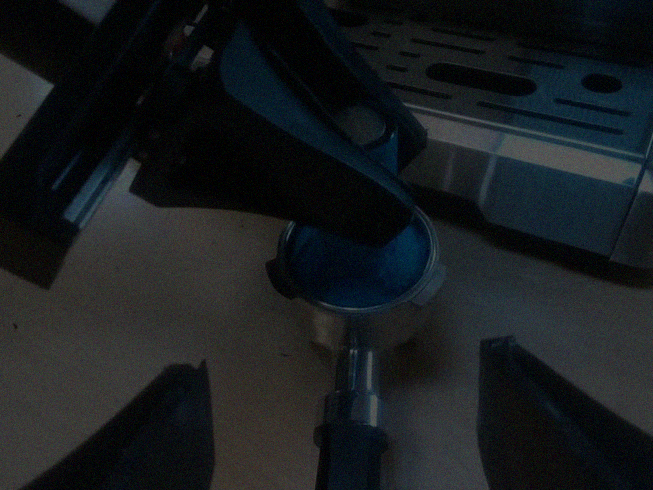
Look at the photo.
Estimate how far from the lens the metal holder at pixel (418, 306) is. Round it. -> 22 centimeters.
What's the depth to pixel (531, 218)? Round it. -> 29 centimeters.
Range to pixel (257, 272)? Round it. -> 31 centimeters.
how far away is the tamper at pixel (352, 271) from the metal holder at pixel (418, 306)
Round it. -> 3 centimeters.
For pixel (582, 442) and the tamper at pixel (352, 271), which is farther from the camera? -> The tamper at pixel (352, 271).
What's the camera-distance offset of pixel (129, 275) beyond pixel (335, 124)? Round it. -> 13 centimeters.
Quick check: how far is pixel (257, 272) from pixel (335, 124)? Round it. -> 14 centimeters.
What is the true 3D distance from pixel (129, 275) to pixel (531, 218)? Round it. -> 20 centimeters.
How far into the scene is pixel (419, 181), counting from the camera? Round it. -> 31 centimeters.
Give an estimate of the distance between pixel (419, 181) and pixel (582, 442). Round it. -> 24 centimeters.
